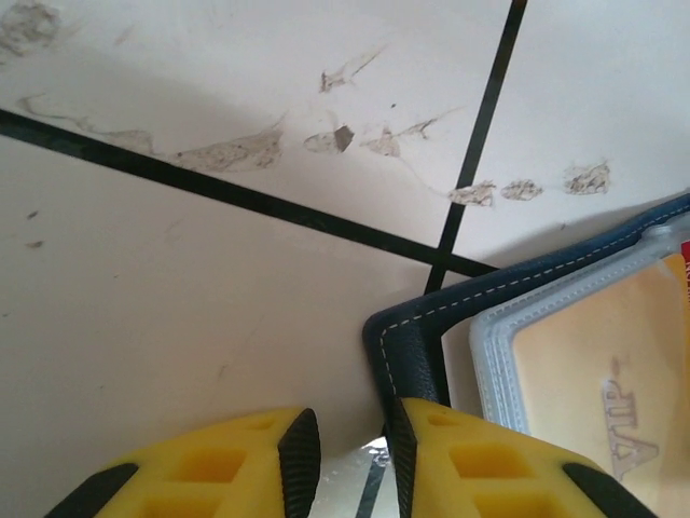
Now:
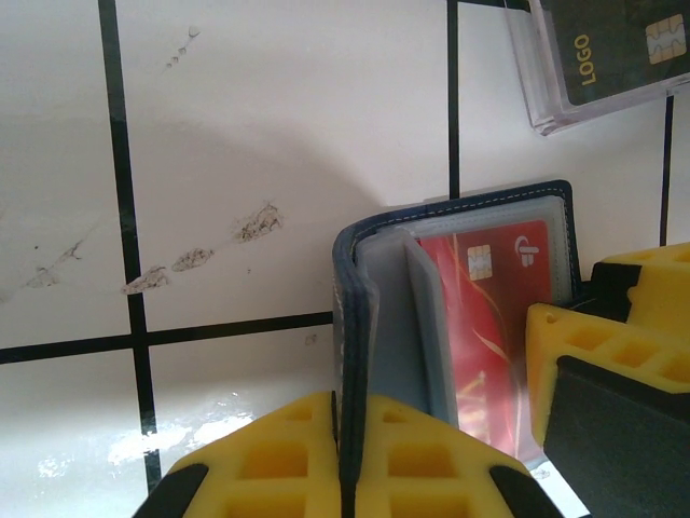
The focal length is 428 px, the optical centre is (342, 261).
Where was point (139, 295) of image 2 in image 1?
[462, 207]
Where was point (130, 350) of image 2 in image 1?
[429, 267]
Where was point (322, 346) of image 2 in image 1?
hidden
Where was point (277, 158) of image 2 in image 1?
[629, 117]
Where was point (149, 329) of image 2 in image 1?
[454, 251]
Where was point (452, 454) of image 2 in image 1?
on the gripper
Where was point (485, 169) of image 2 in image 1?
out of view
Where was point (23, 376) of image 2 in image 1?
[317, 250]
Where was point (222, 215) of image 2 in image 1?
[564, 154]
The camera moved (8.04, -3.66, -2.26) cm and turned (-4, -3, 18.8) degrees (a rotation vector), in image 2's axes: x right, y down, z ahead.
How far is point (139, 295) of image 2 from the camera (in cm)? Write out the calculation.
In image 1: (462, 207)
Lens distortion: small
Without the rotation = (462, 207) rotated by (4, 3, -18.8) degrees = (458, 135)
Disparity in x = 458 - 139 = 319 px
Pixels from centre = 458 - 342 = 116 px
Depth = (focal length * move right - pixels from centre * move ahead) / disparity = (428 * 8.04 - 116 * (-2.26)) / 319 = (3441.12 - (-262.16)) / 319 = 3703.28 / 319 = 11.6 cm
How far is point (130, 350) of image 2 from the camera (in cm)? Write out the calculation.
In image 1: (429, 267)
Lens distortion: small
Without the rotation = (429, 267) rotated by (4, 3, -18.8) degrees = (445, 205)
Disparity in x = 445 - 130 = 315 px
Pixels from centre = 445 - 342 = 103 px
Depth = (focal length * move right - pixels from centre * move ahead) / disparity = (428 * 8.04 - 103 * (-2.26)) / 315 = (3441.12 - (-232.78)) / 315 = 3673.9 / 315 = 11.7 cm
